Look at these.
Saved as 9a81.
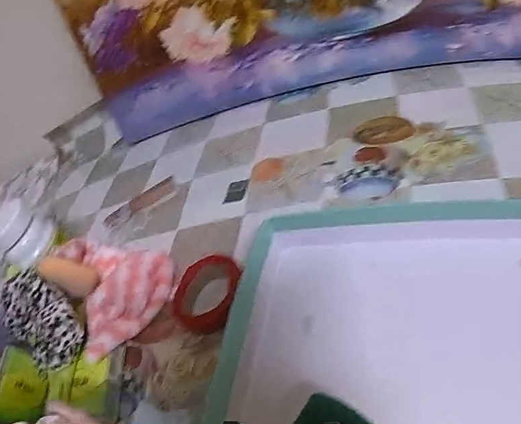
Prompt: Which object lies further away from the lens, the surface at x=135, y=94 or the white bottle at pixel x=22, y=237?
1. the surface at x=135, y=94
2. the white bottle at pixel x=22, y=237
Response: 1. the surface at x=135, y=94

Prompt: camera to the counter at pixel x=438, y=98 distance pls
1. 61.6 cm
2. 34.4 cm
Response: 2. 34.4 cm

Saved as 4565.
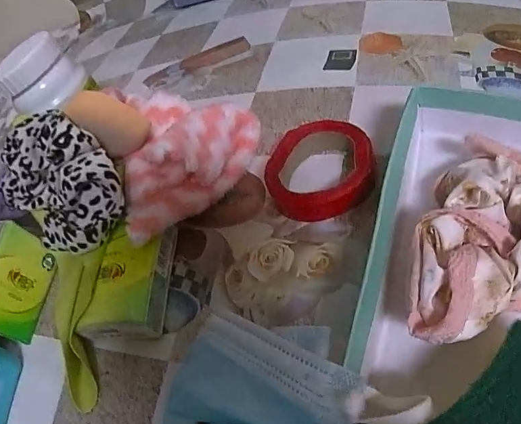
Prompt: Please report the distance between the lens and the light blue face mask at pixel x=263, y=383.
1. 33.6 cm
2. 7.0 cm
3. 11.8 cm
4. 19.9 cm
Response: 3. 11.8 cm

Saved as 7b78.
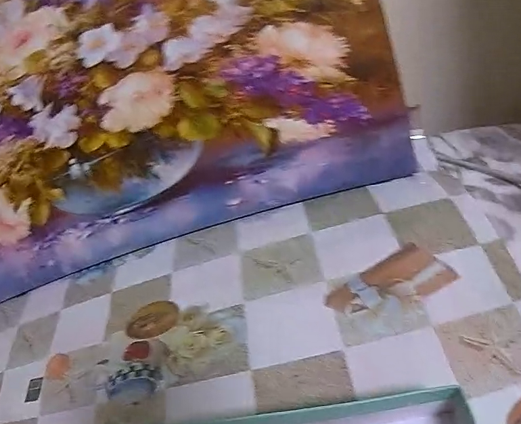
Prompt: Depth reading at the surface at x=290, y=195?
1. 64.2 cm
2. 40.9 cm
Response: 2. 40.9 cm

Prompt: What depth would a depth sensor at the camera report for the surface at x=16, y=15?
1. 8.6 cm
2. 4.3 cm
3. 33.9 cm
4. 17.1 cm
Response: 3. 33.9 cm

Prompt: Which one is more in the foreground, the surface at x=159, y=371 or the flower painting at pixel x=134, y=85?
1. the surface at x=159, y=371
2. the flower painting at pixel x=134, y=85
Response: 1. the surface at x=159, y=371

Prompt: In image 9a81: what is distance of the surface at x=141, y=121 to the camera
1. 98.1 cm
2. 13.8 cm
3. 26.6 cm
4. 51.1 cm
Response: 4. 51.1 cm

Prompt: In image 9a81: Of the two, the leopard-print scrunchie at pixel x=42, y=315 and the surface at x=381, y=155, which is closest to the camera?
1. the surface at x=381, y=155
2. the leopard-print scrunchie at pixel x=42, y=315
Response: 2. the leopard-print scrunchie at pixel x=42, y=315

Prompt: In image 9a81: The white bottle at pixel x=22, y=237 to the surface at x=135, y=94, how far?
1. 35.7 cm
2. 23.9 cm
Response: 2. 23.9 cm

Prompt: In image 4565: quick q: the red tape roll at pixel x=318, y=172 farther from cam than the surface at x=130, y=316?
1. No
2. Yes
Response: 2. Yes

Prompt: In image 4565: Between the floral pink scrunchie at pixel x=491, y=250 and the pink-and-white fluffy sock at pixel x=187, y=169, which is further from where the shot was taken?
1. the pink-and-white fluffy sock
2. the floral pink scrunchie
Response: 1. the pink-and-white fluffy sock

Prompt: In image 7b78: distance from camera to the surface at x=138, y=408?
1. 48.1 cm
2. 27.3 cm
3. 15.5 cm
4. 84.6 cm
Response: 2. 27.3 cm

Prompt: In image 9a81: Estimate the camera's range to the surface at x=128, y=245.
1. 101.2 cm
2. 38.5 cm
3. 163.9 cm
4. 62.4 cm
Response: 2. 38.5 cm

